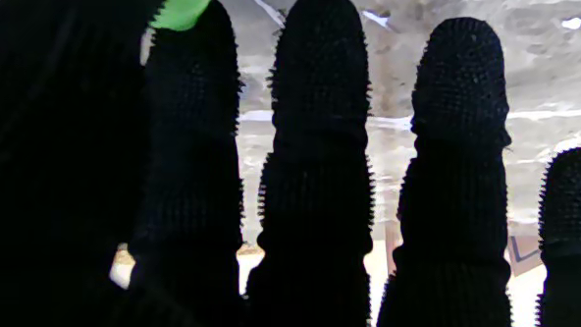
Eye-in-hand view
Tell me the distance from the viewpoint to the point at (522,59). Answer in a sentence.
The point at (522,59) sits 15.2 centimeters from the camera.

Tell me the distance from the viewpoint to the point at (320,139). Answer in a sentence.
The point at (320,139) sits 10.9 centimeters from the camera.

Tell me the distance from the viewpoint to the point at (457,212). Answer in a sentence.
The point at (457,212) sits 11.1 centimeters from the camera.

Tell me the distance from the viewpoint to the point at (468,266). Answer in a sentence.
The point at (468,266) sits 11.0 centimeters from the camera.

Tell me the distance from the viewpoint to the point at (390,6). Answer in a sentence.
The point at (390,6) sits 12.7 centimeters from the camera.

